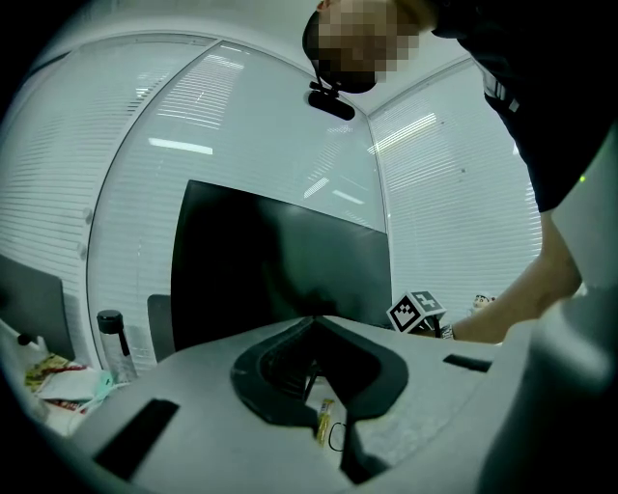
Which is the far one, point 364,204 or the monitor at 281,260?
Point 364,204
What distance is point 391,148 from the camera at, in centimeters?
88.7 centimeters
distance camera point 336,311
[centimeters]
33.8 centimeters
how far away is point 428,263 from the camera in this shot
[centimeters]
68.0 centimeters
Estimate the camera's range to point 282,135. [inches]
20.2 inches
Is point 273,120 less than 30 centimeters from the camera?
No
